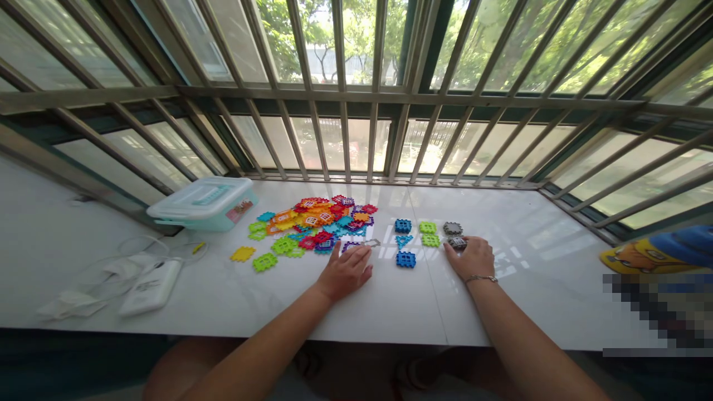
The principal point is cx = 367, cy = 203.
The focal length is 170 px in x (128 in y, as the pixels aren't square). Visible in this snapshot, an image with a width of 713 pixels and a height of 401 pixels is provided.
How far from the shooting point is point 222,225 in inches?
21.11

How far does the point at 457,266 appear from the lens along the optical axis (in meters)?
0.460

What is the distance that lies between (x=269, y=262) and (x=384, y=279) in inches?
12.46

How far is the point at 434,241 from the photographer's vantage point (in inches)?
21.50

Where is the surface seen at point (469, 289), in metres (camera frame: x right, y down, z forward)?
(0.244, 0.271, 0.411)

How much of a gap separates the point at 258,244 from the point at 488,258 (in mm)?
652

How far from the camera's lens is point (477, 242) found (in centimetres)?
47.6

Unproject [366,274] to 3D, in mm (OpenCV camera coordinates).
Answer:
(-3, 223, 410)

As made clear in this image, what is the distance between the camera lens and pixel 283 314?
319 mm

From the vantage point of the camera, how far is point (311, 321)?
334mm

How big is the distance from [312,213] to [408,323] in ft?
1.529

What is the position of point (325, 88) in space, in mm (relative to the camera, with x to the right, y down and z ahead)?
(-124, -447, 509)

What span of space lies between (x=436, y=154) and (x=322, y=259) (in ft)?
18.359

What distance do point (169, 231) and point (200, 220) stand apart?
0.183 meters

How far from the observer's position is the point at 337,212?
623 millimetres

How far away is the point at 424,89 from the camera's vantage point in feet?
1.748

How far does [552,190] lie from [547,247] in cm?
36.3

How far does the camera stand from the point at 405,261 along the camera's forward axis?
0.477m
